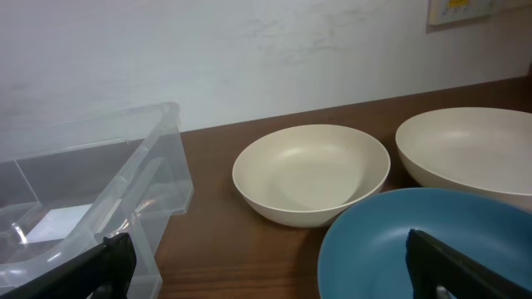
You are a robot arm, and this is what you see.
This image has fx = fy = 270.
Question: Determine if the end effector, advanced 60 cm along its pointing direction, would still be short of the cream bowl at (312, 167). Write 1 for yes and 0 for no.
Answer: 0

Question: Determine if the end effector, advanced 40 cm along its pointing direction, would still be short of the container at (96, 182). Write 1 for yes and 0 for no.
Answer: 0

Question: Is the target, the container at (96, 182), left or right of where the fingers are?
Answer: Going by the photo, left.

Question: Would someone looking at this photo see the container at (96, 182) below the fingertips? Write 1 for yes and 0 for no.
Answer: 0.

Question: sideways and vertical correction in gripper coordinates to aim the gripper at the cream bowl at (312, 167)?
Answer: You'd move 7.4 cm right and 12.9 cm down.

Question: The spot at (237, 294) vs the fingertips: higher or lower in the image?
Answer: The spot at (237, 294) is lower in the image.

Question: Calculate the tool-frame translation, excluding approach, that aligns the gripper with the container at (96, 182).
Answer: It's 27.4 cm left and 16.0 cm down in the gripper's frame.

